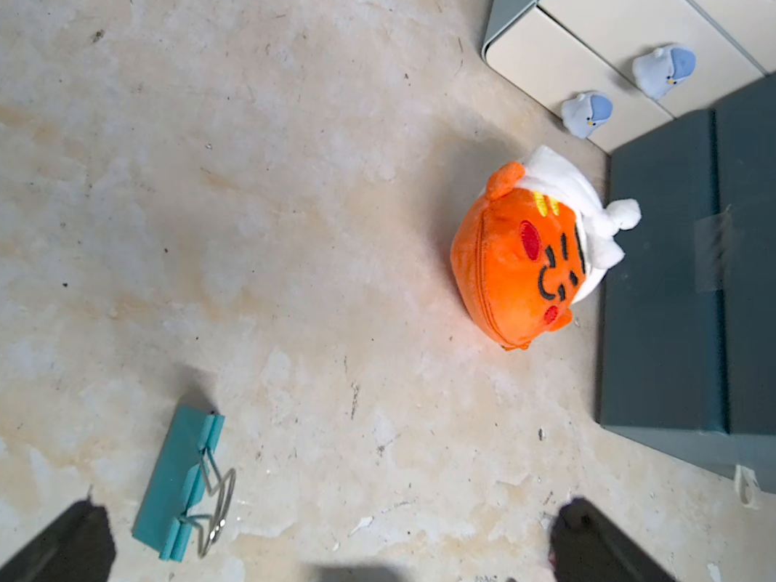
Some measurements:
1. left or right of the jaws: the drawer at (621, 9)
From what I can see, right.
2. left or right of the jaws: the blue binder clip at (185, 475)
From what I can see, left.
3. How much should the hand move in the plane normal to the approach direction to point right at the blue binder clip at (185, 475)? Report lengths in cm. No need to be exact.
Move 6cm to the left and 8cm down.
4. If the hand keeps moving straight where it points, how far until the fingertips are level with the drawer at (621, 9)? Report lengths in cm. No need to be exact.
The drawer at (621, 9) is 26cm ahead.
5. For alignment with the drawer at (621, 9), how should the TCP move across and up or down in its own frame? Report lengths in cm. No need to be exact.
The gripper should go 17cm to the right and 7cm up.
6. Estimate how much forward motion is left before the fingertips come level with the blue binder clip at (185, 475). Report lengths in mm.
I'd say 73mm.
